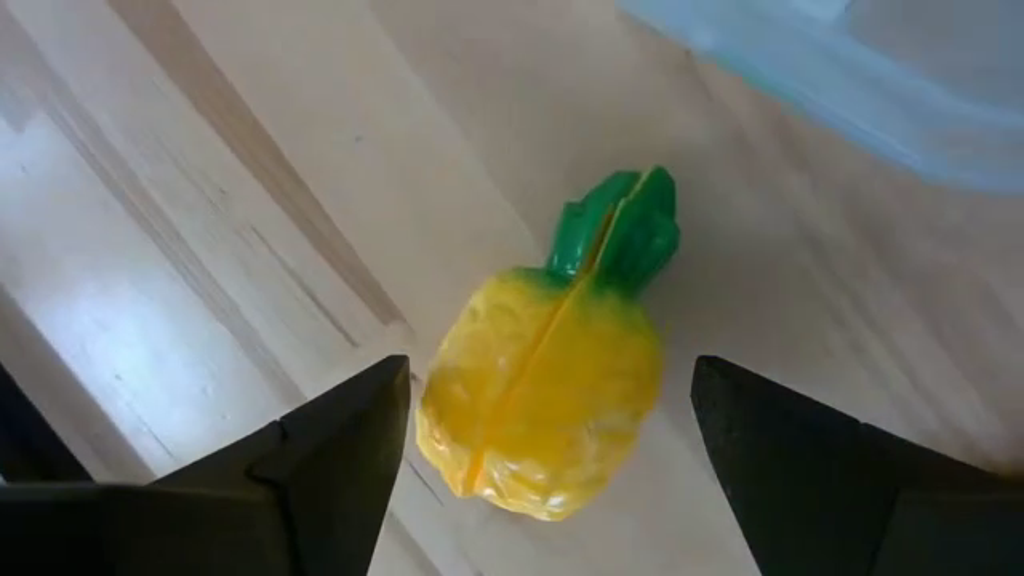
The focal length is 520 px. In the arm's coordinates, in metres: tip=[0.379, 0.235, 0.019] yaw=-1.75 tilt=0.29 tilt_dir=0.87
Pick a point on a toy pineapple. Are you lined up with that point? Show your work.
Toy pineapple: pixel (546, 370)
Going straight down, the gripper lands at: (563, 383)
Error right in the picture ≈ -0.001 m
Error up in the picture ≈ 0.007 m
Picture right, in the arm's axes = (cos(yaw), sin(yaw)) = (cos(-1.75), sin(-1.75)) = (-0.178, -0.984)
Picture up, in the arm's axes = (-sin(yaw), cos(yaw)) = (0.984, -0.178)
Move = error right × picture right + error up × picture up = -0.001 × (-0.178, -0.984) + 0.007 × (0.984, -0.178) = (0.007, 0.000) m
Target = tip + move = (0.379, 0.235) + (0.007, 0.000) = (0.386, 0.235) m
Length of the move = √(0.007² + 0.000²) = 0.007 m
Lined up (within 0.02 m)? 0.007 < 0.02, so yes
